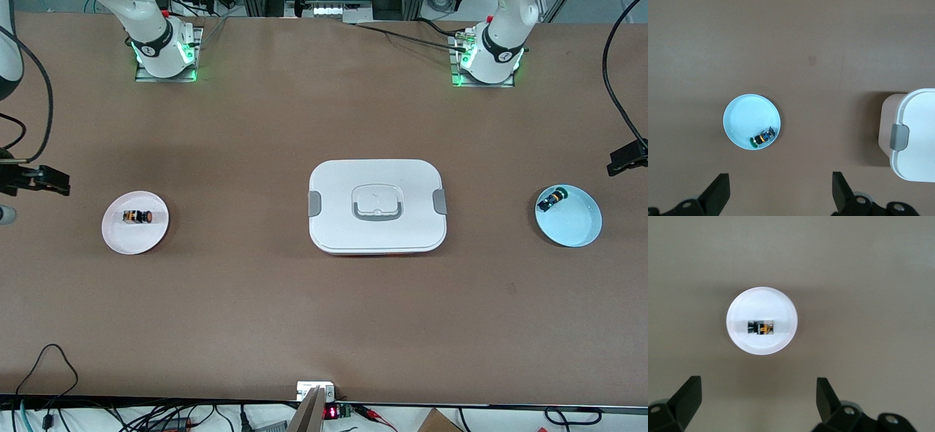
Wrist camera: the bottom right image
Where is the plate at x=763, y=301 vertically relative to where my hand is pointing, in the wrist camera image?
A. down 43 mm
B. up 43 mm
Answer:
B
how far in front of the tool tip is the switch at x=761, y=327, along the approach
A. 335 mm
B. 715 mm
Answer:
A
